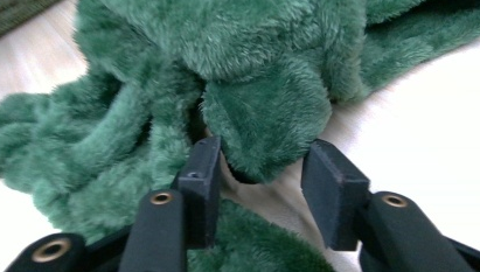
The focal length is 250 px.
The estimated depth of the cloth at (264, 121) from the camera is 0.09 m.
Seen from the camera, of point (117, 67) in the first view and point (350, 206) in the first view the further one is point (117, 67) in the first view.
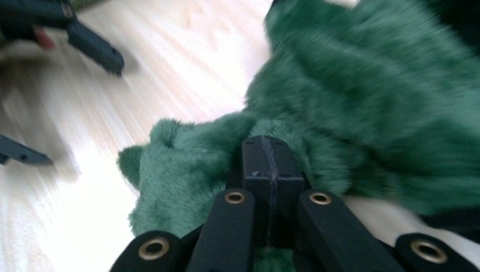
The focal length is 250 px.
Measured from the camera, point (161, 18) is 0.23 m away.
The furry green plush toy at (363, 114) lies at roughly 0.11 m from the camera.
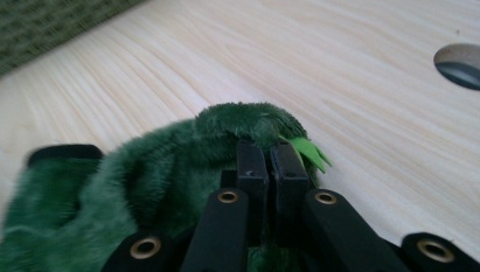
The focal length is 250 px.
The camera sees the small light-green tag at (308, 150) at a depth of 0.11 m.
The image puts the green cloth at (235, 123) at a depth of 0.11 m.
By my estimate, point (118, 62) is 0.23 m from the camera.
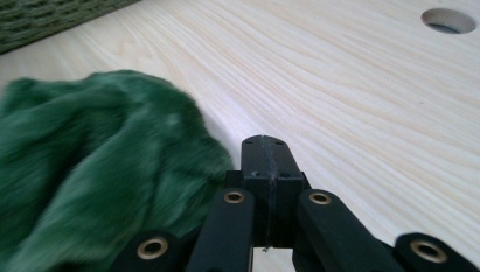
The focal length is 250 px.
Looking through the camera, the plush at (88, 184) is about 0.11 m away.
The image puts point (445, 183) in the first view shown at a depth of 0.11 m.
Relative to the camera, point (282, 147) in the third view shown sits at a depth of 0.09 m.
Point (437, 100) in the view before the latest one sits 0.17 m from the camera.
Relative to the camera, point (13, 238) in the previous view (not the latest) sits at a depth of 0.09 m.
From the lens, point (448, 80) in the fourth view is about 0.22 m away.
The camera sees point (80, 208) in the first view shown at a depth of 0.11 m.
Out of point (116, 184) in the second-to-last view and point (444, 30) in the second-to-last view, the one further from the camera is point (444, 30) in the second-to-last view.
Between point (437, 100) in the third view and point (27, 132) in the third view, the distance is 0.30 m.
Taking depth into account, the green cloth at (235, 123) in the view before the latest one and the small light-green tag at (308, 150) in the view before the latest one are 0.04 m apart.
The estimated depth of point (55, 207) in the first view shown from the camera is 0.11 m.
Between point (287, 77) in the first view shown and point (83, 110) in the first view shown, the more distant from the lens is point (83, 110) in the first view shown.
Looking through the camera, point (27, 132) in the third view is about 0.19 m away.
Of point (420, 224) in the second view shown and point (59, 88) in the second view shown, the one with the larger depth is point (59, 88) in the second view shown.
